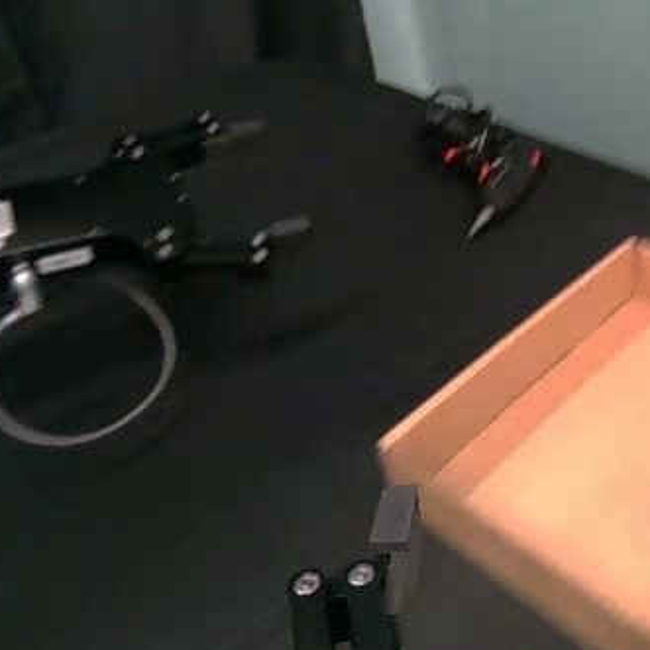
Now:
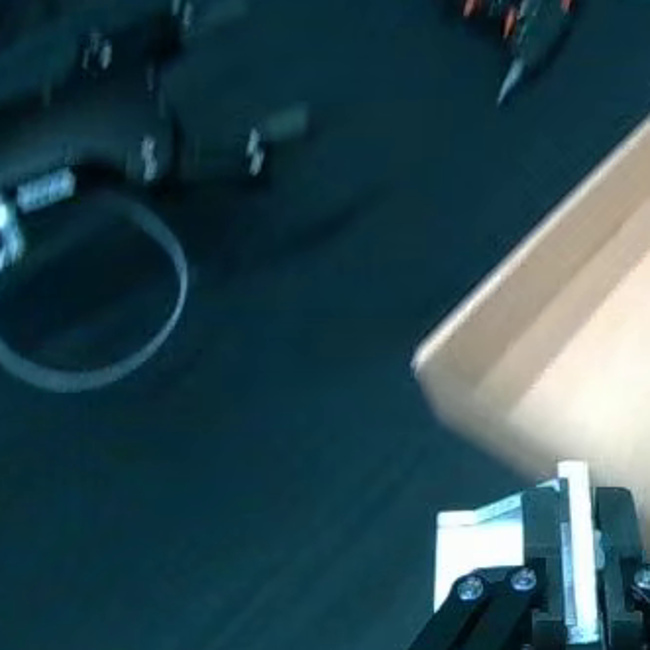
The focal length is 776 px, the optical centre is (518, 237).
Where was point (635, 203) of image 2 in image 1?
[585, 330]
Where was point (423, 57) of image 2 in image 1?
[404, 194]
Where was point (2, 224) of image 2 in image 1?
[22, 281]
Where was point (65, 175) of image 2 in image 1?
[85, 247]
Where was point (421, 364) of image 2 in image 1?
[384, 448]
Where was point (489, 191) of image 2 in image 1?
[456, 311]
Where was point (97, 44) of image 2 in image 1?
[131, 139]
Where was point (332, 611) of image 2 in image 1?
out of view
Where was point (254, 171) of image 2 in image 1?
[256, 262]
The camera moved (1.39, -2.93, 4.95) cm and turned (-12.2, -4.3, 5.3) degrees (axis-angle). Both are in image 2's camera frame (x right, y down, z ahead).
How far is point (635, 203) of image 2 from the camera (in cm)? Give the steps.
In image 1: (585, 330)
Lens distortion: small
Without the rotation = (585, 330) rotated by (12.2, 4.3, -5.3) degrees = (645, 155)
Disparity in y = 155 - 203 = -48 px
Pixels from centre = 155 - 237 = -82 px
Depth = (focal length * move down - pixels from centre * move ahead) / disparity = (776 * (-2.93) - (-82) * 4.95) / (-48) = (-2273.68 - (-405.9)) / (-48) = -1867.78 / (-48) = 38.9 cm
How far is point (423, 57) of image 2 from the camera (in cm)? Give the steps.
In image 1: (404, 194)
Lens distortion: small
Without the rotation = (404, 194) rotated by (12.2, 4.3, -5.3) degrees = (449, 33)
Disparity in x = 449 - 423 = 26 px
Pixels from centre = 449 - 518 = -69 px
Depth = (focal length * move right - pixels from centre * move ahead) / disparity = (776 * 1.39 - (-69) * 4.95) / 26 = (1078.64 - (-341.55)) / 26 = 1420.19 / 26 = 54.6 cm
